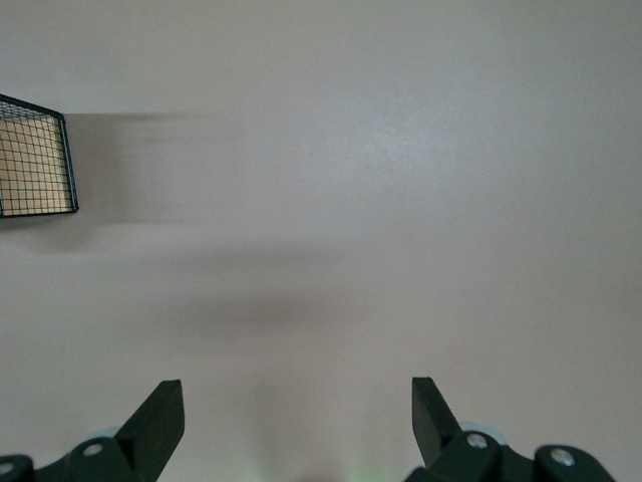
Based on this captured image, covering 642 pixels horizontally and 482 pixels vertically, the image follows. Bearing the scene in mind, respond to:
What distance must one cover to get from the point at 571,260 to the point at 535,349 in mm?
158

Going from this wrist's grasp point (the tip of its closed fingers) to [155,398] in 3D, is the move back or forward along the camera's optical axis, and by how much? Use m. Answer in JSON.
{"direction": "back", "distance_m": 0.030}

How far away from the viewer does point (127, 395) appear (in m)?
0.674

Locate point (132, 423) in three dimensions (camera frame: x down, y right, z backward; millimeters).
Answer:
(55, -58, -118)

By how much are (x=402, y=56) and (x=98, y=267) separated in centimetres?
59.4

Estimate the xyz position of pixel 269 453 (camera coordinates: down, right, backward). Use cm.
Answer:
(37.3, -9.6, -68.3)

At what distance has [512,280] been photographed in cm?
62.7

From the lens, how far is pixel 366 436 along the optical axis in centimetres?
67.3

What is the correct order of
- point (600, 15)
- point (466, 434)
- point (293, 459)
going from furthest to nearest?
point (293, 459) > point (600, 15) > point (466, 434)

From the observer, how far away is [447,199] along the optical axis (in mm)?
612

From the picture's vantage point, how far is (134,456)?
11.3 centimetres

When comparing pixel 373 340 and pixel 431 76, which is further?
pixel 373 340

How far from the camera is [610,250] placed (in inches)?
24.21

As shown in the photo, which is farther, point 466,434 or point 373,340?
point 373,340

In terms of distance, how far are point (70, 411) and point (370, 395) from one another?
1.740 ft

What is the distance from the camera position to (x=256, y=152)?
0.610 m

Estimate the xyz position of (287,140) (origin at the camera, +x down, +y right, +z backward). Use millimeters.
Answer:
(-160, -56, -607)

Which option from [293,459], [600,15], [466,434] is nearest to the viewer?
[466,434]

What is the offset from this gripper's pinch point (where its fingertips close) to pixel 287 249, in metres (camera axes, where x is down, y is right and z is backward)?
(-0.049, -0.048, -0.467)

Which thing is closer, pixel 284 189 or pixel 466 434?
pixel 466 434

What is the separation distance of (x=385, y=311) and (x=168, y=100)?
483 mm

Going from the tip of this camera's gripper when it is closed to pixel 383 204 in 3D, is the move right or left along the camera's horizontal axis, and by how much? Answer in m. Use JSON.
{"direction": "right", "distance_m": 0.106}

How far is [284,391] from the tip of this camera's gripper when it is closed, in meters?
0.541

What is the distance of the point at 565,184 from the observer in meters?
0.603

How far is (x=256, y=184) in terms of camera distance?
617 millimetres

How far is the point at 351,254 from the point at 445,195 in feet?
0.577

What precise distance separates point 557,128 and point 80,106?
74.3 centimetres
